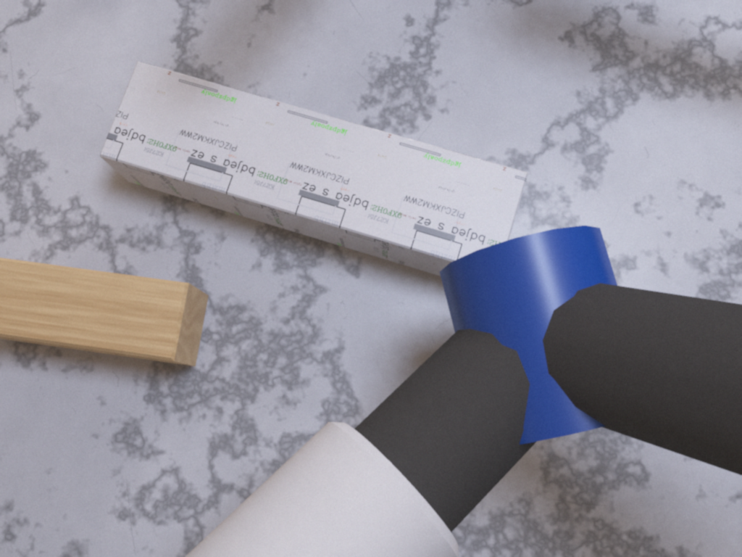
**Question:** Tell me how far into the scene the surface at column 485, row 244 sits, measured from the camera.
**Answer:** About 11.9 inches.

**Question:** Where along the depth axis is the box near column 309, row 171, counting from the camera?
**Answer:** About 12.3 inches.

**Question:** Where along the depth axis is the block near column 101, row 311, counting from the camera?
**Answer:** About 12.1 inches.

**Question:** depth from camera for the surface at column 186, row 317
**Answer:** About 12.3 inches.

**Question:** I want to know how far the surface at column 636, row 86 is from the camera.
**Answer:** About 13.9 inches.

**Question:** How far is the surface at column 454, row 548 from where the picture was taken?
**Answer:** About 8.1 inches.

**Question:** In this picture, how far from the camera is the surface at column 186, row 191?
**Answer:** About 13.1 inches.

